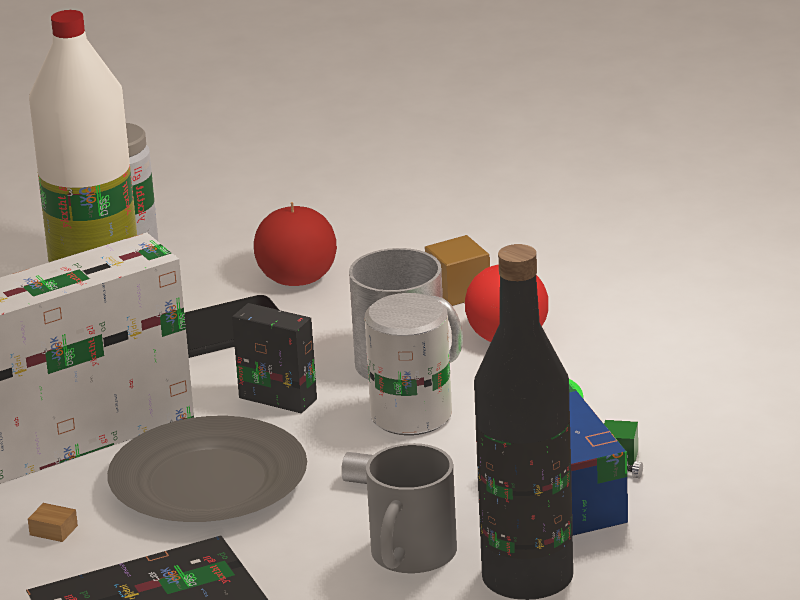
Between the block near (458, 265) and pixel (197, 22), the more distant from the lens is pixel (197, 22).
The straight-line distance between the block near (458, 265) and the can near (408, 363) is 0.25 metres.
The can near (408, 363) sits 2.59 metres from the camera.
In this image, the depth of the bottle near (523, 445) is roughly 2.32 metres.
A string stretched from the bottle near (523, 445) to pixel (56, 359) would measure 0.47 metres.
